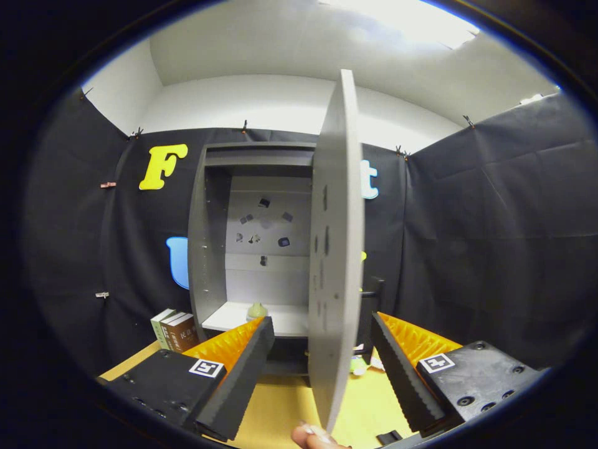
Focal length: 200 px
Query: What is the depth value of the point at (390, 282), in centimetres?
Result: ~109.2 centimetres
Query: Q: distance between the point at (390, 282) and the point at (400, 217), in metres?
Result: ~0.458 metres
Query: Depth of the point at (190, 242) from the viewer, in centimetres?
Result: ~50.4 centimetres
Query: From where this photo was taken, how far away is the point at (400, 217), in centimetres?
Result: ~113.1 centimetres
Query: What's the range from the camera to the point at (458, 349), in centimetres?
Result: ~5.7 centimetres
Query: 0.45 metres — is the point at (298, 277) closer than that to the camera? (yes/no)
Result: no
